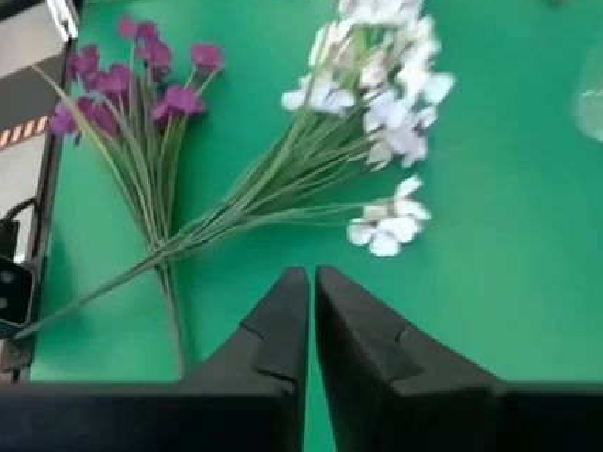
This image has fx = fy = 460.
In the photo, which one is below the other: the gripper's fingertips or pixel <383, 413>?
pixel <383, 413>

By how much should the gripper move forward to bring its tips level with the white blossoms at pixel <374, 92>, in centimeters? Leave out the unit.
18.9

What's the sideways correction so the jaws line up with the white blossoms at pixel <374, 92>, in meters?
right 0.055

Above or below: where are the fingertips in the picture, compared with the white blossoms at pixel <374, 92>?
below

